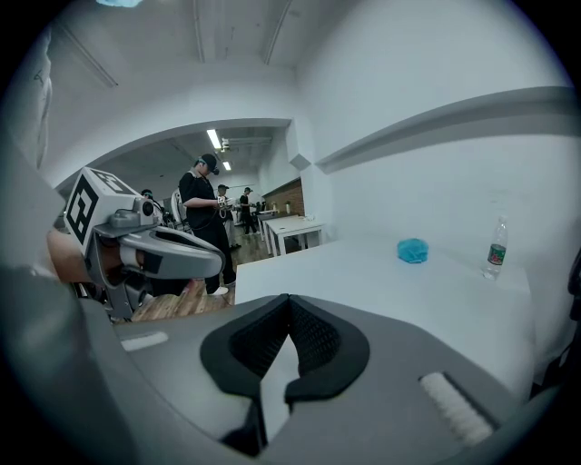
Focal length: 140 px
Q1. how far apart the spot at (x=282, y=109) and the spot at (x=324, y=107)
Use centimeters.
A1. ~60.6 cm.

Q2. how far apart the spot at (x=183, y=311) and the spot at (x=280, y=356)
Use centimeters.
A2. ~173.0 cm.

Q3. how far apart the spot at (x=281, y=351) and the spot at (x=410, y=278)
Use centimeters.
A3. ~48.7 cm.

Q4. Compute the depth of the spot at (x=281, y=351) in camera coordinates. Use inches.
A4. ~9.6 in.

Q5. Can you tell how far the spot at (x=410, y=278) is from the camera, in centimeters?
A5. ~39.1 cm.

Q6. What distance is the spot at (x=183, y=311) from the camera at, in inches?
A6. ~48.2 in.

